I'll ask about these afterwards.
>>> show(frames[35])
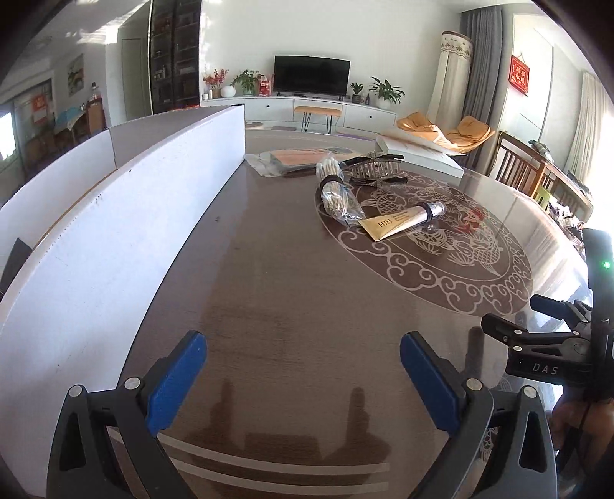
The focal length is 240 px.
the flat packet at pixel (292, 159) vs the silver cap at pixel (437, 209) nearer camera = the silver cap
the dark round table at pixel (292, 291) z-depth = 18.8 centimetres
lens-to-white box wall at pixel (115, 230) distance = 12.3 centimetres
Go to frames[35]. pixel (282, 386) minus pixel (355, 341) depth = -2.6 centimetres
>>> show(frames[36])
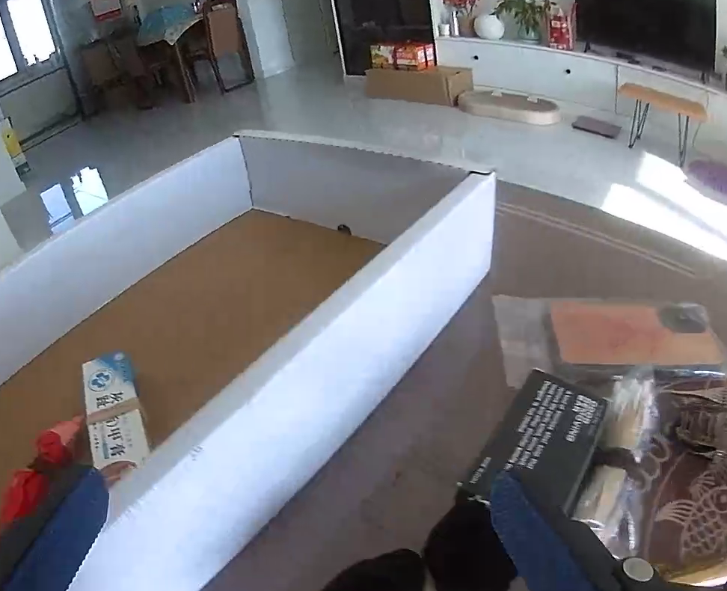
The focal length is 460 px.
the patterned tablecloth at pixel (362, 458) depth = 27.0 centimetres
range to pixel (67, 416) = 30.2 centimetres
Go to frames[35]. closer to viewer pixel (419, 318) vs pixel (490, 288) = pixel (419, 318)
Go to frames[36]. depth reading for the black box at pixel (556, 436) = 23.0 centimetres
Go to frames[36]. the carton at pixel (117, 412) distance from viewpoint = 27.0 centimetres
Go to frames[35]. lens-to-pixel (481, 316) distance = 17.8 centimetres
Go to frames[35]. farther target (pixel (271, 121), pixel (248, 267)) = pixel (271, 121)
